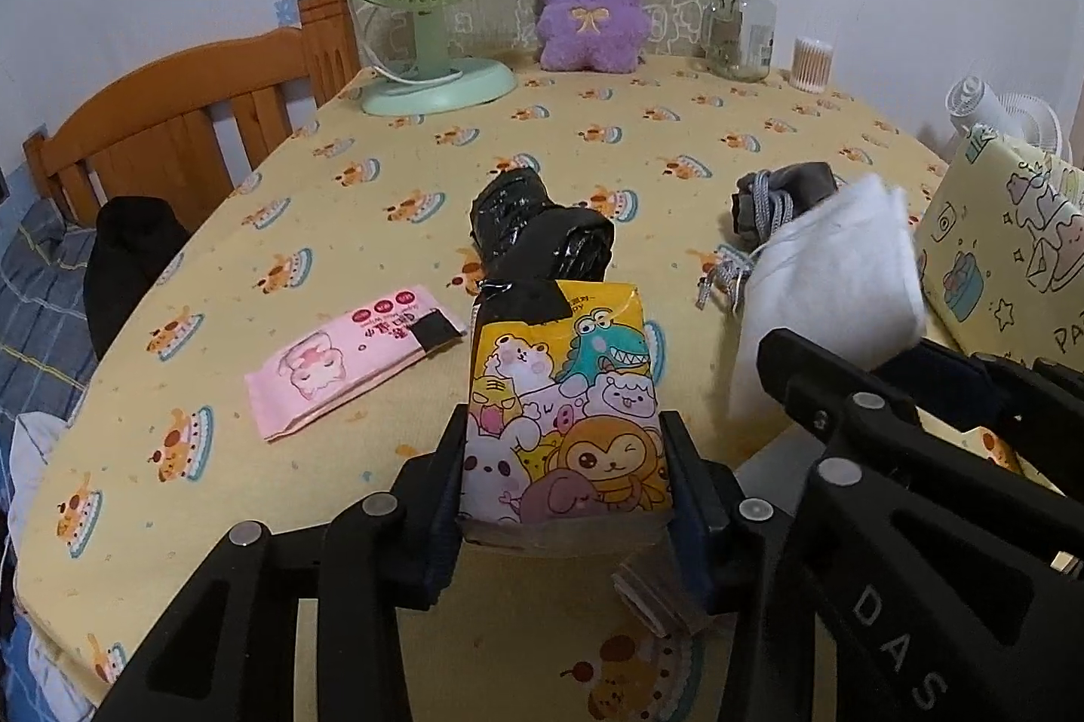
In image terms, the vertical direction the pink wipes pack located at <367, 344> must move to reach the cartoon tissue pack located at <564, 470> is down.
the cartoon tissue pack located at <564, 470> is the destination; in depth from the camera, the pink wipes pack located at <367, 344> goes closer
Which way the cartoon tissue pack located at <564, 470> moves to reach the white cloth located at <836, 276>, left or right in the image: right.
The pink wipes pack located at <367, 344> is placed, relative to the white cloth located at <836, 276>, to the left in this shot.
